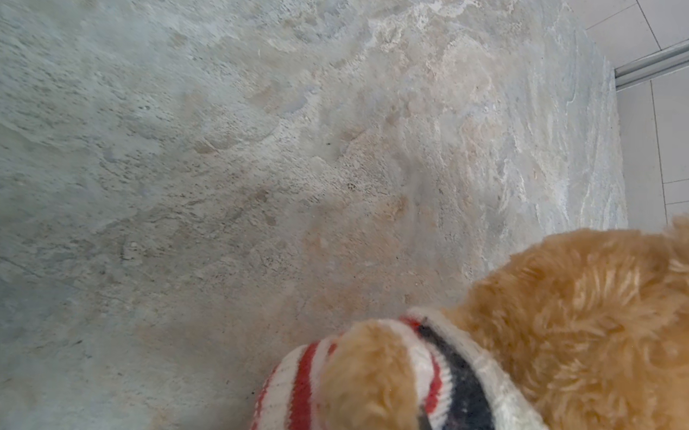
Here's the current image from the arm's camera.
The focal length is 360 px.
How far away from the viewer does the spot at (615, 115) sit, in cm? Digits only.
60.5

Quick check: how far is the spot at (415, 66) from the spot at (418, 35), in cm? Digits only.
2.9

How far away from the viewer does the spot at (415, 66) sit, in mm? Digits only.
289

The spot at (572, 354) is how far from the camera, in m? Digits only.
0.102

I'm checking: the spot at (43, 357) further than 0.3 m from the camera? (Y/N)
N.

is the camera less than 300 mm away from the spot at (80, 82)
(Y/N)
Y.

